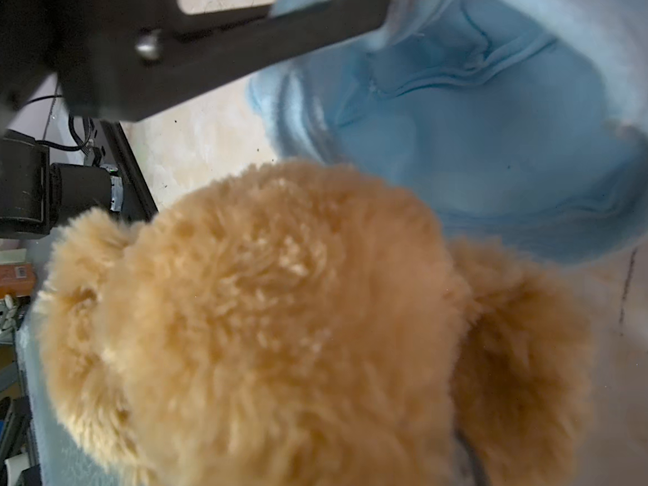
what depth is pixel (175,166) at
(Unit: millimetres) around 331 millimetres
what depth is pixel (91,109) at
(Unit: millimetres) around 88 millimetres
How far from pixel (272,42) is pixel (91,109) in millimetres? around 49 millimetres
